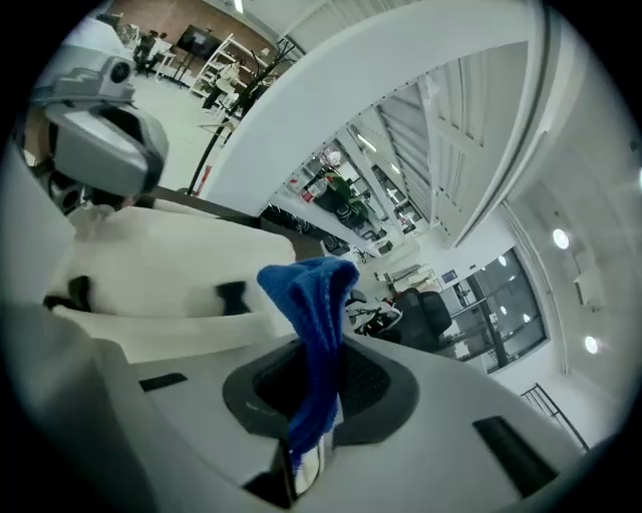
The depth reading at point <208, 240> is 6 inches.
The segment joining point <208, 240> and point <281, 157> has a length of 17 inches.
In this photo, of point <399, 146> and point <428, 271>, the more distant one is point <428, 271>.
